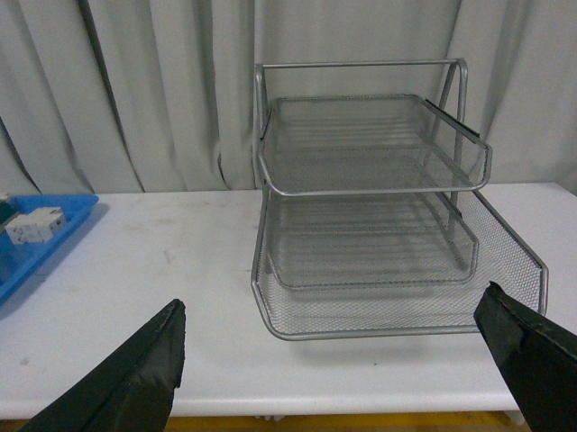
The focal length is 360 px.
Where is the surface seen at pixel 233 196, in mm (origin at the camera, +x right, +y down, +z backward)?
(-111, -48, -725)

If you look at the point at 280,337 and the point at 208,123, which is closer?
the point at 280,337

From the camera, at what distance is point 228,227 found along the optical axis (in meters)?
0.635

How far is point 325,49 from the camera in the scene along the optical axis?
60.7 centimetres

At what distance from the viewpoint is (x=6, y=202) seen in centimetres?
66.7

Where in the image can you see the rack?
(361,180)

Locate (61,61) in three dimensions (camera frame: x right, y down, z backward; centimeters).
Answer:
(-37.0, -25.9, -57.8)

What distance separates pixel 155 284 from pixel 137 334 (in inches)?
18.24

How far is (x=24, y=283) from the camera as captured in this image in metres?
0.516

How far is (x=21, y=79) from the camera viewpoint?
598 millimetres

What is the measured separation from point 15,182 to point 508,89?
0.943 meters

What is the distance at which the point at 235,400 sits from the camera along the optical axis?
1.158ft

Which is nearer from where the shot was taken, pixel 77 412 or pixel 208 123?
pixel 77 412

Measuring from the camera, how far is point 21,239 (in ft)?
1.907

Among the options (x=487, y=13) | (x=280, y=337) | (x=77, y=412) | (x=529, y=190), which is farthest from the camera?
(x=529, y=190)

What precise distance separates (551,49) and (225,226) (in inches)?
24.37

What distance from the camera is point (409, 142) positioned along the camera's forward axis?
655mm

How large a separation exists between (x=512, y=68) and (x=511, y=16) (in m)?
0.082
